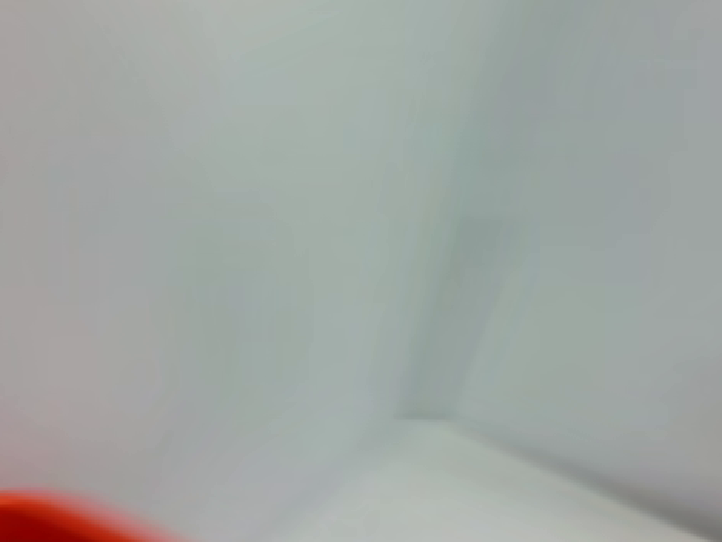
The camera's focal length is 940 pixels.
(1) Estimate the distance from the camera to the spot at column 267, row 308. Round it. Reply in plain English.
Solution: That's 52 centimetres.
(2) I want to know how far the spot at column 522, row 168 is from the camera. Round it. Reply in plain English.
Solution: It's roughly 80 centimetres from the lens.
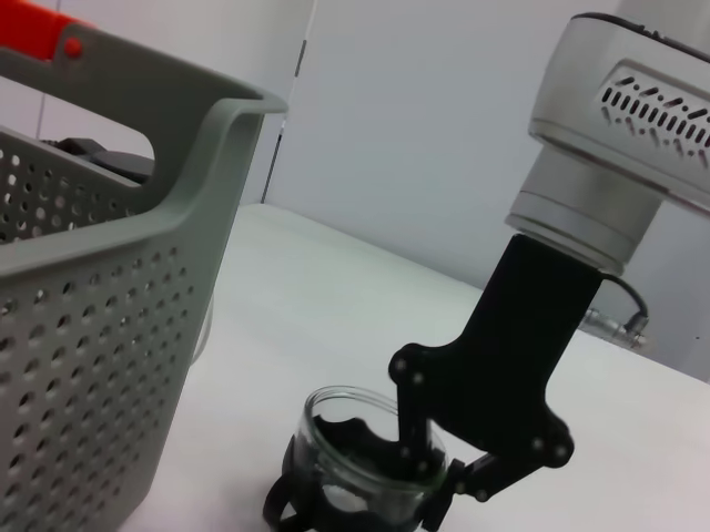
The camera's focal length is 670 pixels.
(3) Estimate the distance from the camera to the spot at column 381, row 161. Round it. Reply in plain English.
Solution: That's 81 centimetres.
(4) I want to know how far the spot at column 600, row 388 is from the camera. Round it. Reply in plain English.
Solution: It's roughly 61 centimetres from the lens.
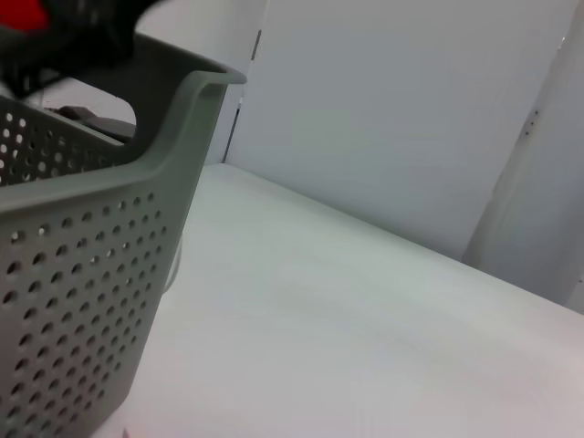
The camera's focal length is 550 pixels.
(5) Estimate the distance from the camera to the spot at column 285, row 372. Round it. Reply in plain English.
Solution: That's 39 centimetres.
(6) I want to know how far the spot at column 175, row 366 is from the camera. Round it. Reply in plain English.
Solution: It's roughly 36 centimetres from the lens.
